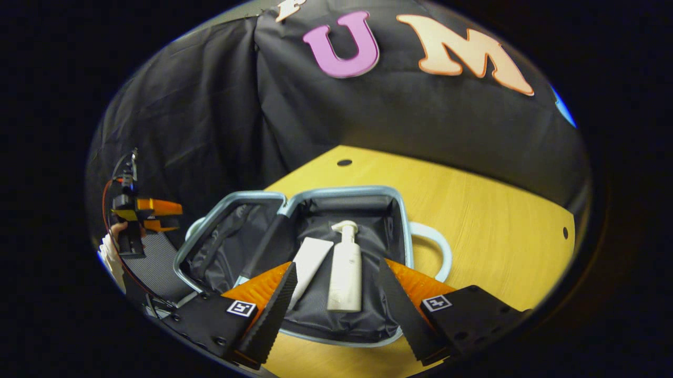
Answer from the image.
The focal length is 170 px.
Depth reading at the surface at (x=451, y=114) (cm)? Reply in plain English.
Roughly 34 cm.
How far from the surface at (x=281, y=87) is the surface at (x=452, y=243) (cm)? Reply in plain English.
It's about 93 cm.
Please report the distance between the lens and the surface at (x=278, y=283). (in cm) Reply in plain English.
That's 10 cm.
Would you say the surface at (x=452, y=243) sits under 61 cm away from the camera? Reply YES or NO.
YES
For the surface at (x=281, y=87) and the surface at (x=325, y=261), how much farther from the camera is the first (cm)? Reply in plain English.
The surface at (x=281, y=87) is 34 cm farther back.
